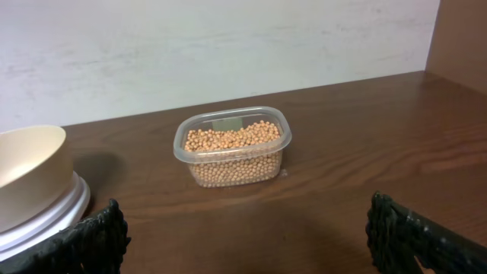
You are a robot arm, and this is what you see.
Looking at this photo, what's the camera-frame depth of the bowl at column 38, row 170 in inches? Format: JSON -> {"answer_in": 10.5}
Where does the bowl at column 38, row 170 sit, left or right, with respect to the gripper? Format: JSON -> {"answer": "left"}
